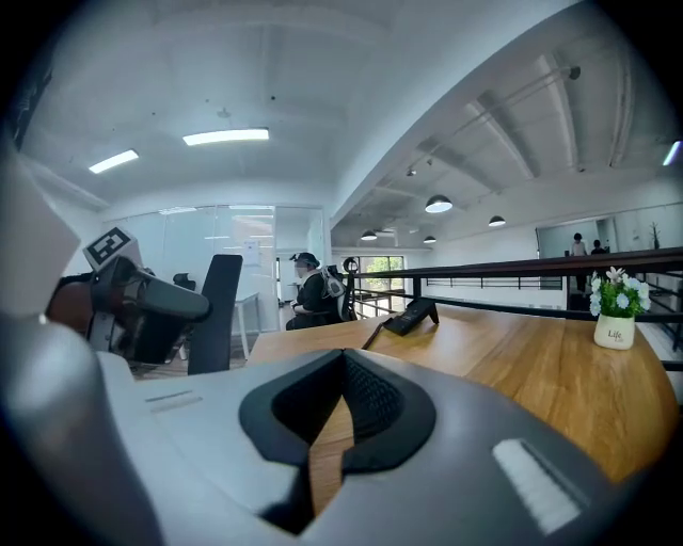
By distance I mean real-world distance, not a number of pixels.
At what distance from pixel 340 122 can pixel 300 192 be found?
5.065 feet

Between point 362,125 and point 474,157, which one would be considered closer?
point 362,125

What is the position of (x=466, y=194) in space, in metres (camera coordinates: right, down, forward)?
(3.946, -2.452, 4.218)

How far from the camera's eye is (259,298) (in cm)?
285.7

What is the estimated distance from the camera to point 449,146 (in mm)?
2564

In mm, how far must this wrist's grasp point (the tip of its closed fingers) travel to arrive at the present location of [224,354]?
139

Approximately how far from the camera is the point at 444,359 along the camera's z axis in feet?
1.110

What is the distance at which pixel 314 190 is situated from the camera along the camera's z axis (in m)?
3.180

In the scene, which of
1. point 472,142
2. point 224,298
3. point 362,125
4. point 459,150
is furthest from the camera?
point 459,150

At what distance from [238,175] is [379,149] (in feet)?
9.299

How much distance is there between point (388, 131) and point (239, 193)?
9.411 ft

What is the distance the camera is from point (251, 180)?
274.1 cm

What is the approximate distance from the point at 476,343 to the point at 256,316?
3.270 metres

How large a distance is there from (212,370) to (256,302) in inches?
124.05

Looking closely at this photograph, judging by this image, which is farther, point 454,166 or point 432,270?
point 454,166

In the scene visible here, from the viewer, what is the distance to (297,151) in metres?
2.695

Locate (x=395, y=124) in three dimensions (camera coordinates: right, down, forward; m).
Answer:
(0.479, -1.389, 1.186)

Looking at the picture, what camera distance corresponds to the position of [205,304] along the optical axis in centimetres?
15.1

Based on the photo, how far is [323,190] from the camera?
324.7 cm

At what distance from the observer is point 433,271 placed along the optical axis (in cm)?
106.6

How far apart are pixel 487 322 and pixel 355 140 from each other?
264.4 cm

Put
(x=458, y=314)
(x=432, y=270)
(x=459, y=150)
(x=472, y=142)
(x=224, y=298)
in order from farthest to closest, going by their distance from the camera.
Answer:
(x=459, y=150) → (x=472, y=142) → (x=432, y=270) → (x=458, y=314) → (x=224, y=298)

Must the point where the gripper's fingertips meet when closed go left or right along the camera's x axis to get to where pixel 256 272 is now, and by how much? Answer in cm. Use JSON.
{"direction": "left", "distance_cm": 167.1}

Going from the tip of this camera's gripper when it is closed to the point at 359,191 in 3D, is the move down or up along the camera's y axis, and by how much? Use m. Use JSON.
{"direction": "up", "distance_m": 1.206}

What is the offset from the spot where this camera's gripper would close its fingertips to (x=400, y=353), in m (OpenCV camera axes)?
(0.163, 0.181, 0.304)

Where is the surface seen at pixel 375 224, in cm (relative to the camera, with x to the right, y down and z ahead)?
(122.1, -185.5, 633.9)

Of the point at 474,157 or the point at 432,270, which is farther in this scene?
the point at 474,157
